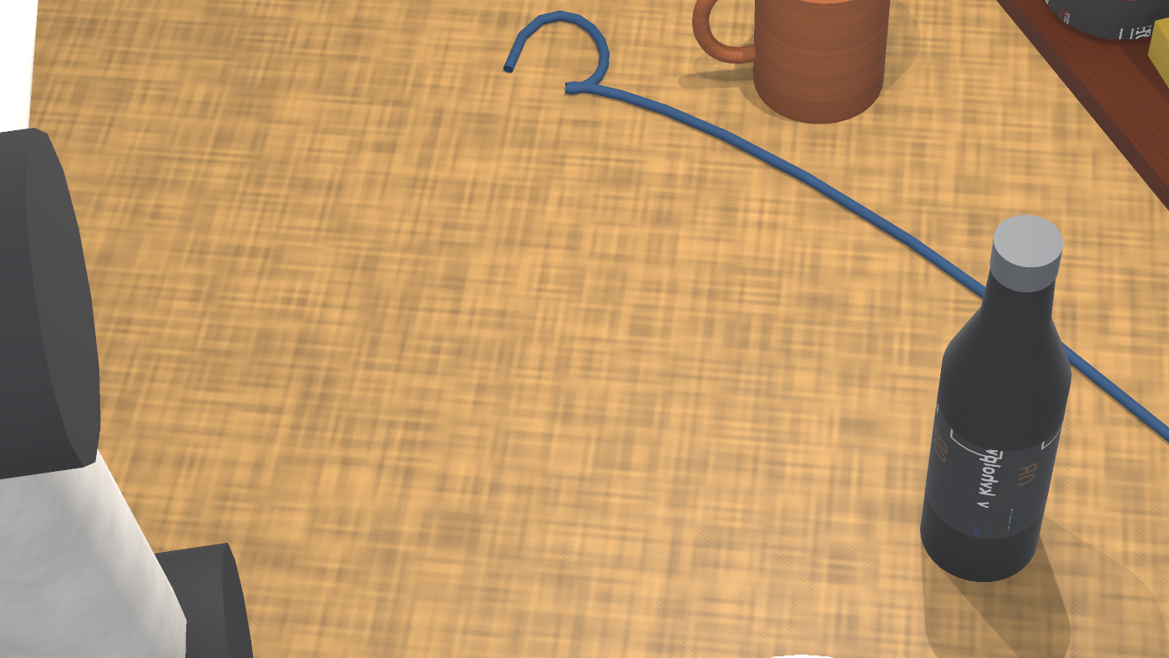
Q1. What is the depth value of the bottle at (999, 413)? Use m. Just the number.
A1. 1.06

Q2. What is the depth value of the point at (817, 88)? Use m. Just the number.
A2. 1.34

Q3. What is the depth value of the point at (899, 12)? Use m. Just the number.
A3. 1.42

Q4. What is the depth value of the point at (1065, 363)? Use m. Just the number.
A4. 1.07

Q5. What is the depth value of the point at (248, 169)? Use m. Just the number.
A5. 1.36

